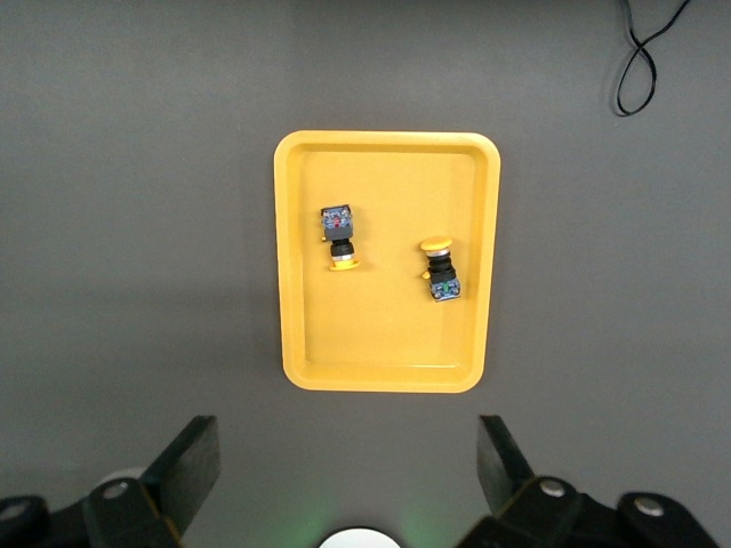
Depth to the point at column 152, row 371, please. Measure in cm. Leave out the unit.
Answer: 62.7
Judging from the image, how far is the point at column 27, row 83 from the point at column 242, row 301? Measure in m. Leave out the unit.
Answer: 0.370
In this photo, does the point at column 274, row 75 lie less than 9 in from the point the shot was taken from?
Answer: no
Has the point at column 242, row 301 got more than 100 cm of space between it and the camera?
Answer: no
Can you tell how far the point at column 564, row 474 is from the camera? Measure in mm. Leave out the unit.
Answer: 646
